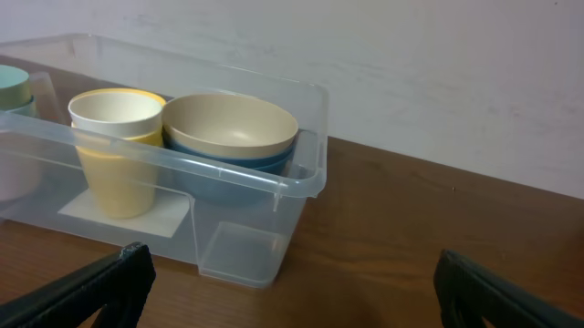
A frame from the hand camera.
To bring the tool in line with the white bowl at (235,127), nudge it left.
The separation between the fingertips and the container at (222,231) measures 15.8cm.
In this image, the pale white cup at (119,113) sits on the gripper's left.
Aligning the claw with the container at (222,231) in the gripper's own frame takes 5.6cm left and 8.0cm down.
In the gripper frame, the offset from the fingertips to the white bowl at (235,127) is 7.8cm left, 5.6cm down and 32.8cm forward.
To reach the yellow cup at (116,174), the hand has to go left.
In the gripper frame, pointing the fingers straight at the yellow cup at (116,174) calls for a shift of 13.2cm left and 2.9cm down.
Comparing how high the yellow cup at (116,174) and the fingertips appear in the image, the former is higher.
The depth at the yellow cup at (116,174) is 22.3cm.
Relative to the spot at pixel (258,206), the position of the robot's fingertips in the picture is lower.
